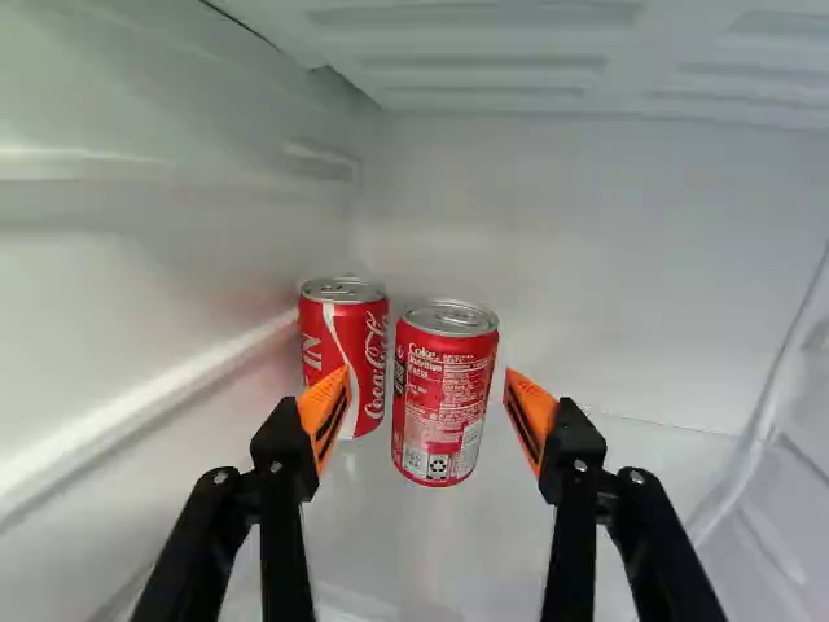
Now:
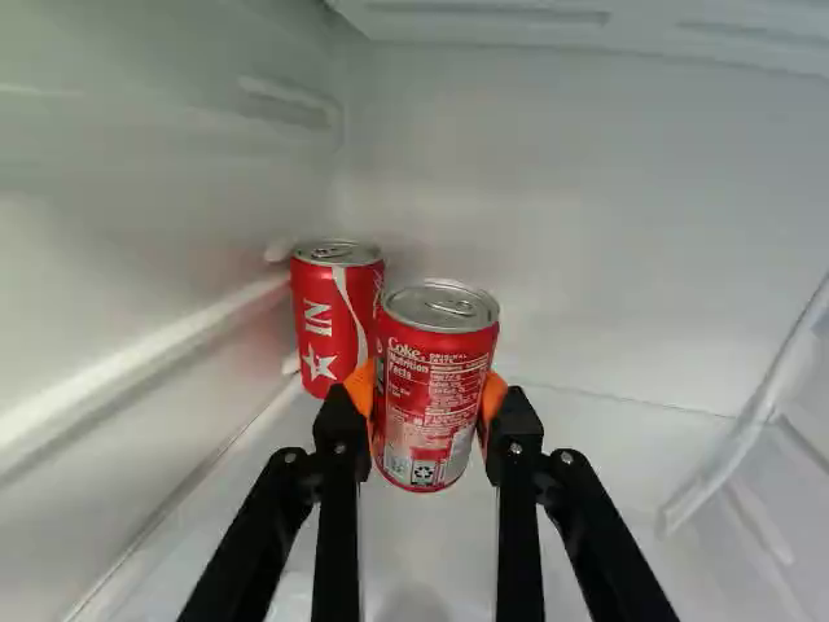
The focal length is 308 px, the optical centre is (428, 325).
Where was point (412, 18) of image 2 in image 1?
[422, 94]
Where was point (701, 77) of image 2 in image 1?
[669, 131]
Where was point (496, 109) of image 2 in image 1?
[494, 162]
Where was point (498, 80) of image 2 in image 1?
[494, 140]
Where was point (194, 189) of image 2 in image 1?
[244, 233]
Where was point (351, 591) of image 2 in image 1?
on the gripper
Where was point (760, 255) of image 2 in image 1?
[741, 281]
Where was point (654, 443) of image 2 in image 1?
[662, 466]
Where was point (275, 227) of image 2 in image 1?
[303, 264]
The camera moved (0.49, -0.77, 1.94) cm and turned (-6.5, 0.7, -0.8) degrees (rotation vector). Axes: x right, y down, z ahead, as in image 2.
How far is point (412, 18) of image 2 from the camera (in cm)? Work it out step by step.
Match in image 1: (422, 94)
Lens distortion: too large to triangulate
Estimated depth ~ 15.9 cm
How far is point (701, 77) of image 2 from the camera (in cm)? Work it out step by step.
Match in image 1: (669, 131)
Lens distortion: too large to triangulate
Estimated depth ~ 17.5 cm
